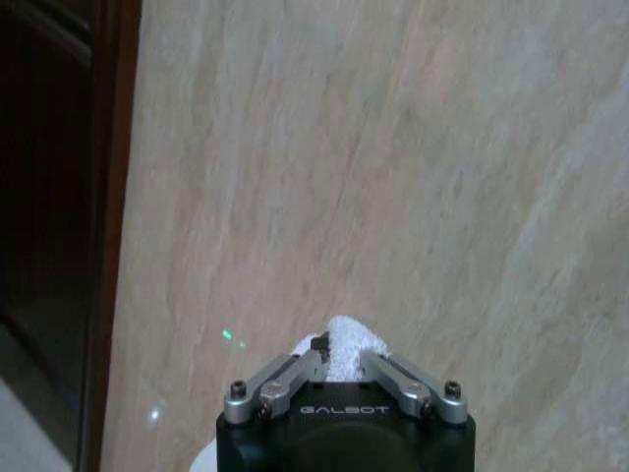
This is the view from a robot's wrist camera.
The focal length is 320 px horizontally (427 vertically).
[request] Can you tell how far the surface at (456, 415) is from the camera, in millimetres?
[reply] It's roughly 124 mm from the lens.
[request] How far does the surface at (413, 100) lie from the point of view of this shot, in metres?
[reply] Somewhere near 0.210 m.
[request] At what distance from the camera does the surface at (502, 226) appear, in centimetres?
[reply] Depth: 20.4 cm.
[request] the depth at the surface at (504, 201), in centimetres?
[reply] Depth: 20.1 cm.
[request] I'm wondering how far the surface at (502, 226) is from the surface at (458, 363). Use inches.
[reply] 3.1 in
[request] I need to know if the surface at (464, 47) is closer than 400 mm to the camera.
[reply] yes
